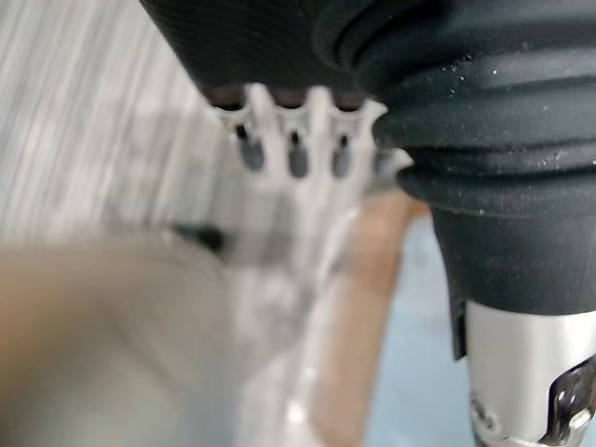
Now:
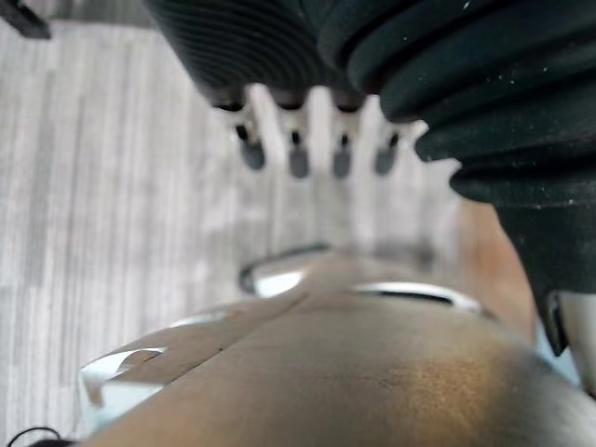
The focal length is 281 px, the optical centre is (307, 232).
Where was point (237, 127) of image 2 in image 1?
on the gripper
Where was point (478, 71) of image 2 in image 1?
on the gripper
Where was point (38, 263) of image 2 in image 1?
out of view
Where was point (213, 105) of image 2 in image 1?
on the gripper
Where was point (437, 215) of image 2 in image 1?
[332, 221]
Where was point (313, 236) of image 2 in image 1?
[205, 215]
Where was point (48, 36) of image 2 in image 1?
out of view
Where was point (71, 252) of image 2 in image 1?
out of view
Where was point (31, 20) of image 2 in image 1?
out of view
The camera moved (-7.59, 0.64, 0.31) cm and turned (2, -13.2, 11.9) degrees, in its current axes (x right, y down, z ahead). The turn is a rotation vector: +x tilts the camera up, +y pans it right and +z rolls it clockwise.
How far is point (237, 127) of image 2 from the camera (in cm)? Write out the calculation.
Match in image 1: it moves with the camera, so can't triangulate
Estimated depth ≈ 13.5 cm
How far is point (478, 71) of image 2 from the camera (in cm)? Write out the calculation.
Match in image 1: it moves with the camera, so can't triangulate
Estimated depth ≈ 5.5 cm
